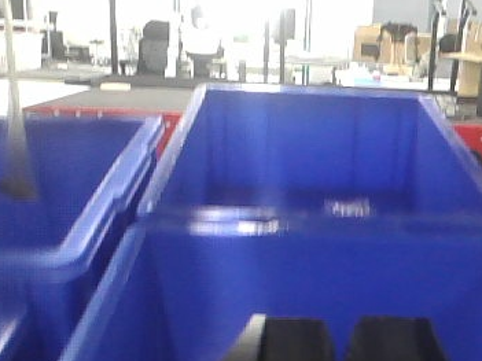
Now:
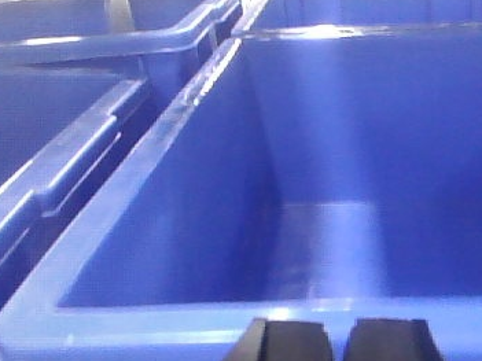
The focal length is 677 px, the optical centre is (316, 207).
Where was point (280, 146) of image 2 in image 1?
[184, 337]
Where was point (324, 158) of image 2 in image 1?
hidden
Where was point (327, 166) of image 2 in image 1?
hidden
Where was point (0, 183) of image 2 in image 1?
out of view
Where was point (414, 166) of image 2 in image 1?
hidden
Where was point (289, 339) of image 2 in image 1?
on the gripper
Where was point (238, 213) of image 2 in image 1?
out of view
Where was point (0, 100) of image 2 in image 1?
out of view
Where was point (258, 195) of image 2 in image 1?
out of view
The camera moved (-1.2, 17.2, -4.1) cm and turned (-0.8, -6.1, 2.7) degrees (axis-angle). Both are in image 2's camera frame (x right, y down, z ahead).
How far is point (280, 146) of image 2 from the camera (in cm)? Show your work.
Match in image 1: (184, 337)
Lens distortion: small
With the camera's turn undone = (184, 337) rotated by (0.8, 6.1, -2.7) degrees = (264, 330)
Shift in y = 330 − 146 = 184 px
Pixels from centre = 330 − 207 = 123 px
Depth = (focal length × move down − pixels from centre × move ahead) ÷ shift = (677 × 17.2 − 123 × (-4.1)) ÷ 184 = (11644.4 − (-504.3)) ÷ 184 = 12148.7 ÷ 184 = 66.0 cm
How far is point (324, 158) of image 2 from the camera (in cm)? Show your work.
Match in image 1: hidden, so can't triangulate
Depth ≈ 66.2 cm
